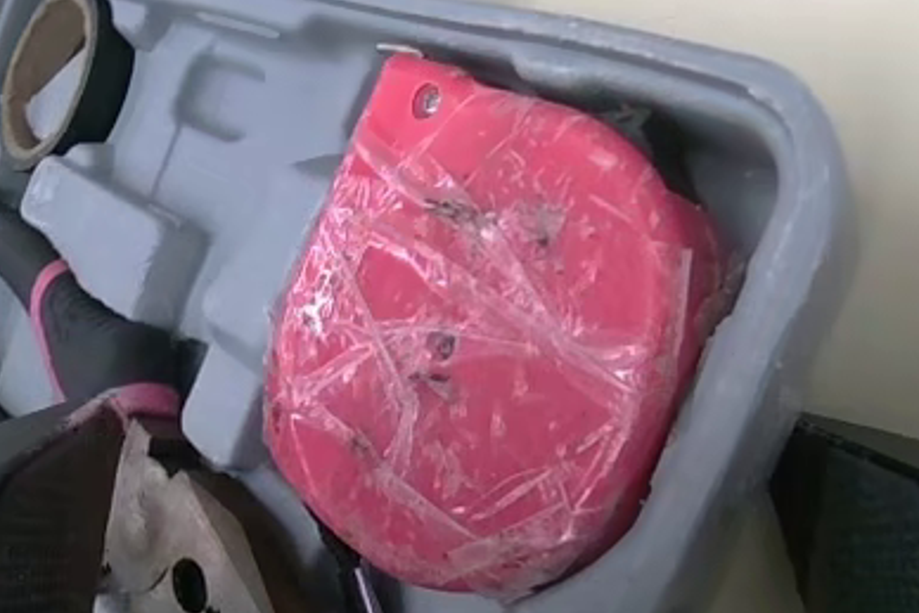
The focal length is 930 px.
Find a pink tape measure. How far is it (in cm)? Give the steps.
Position in the image: (489, 349)
Edges: (390, 574), (579, 112)
Apparent size = sqrt((579 - 390)**2 + (574 - 112)**2) = 499 px
Actual size ~ 5.1 cm
Depth = focal length * actual size / apparent size = 930 * 5.1 / 499 = 9.5 cm
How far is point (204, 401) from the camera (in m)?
0.132
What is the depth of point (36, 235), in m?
0.178
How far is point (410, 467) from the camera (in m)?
0.096
